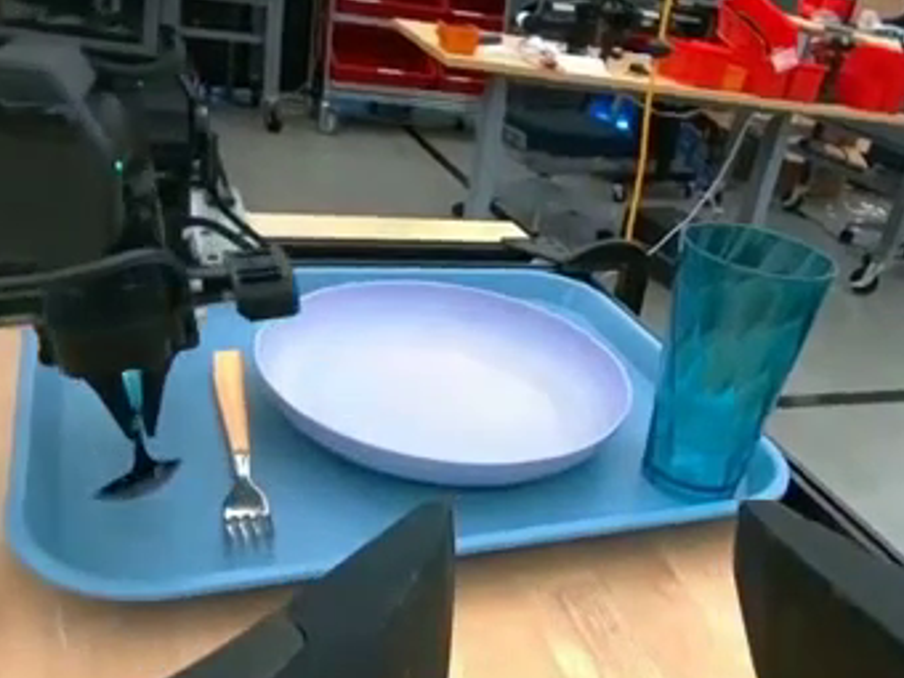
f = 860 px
Want the tray located at (136,551) closer to the image centre? Push it from which side, right or left? -> Left
Sorting detections by x descending, would the tray located at (136,551) come before or after an object sitting exactly at the image centre? -> After
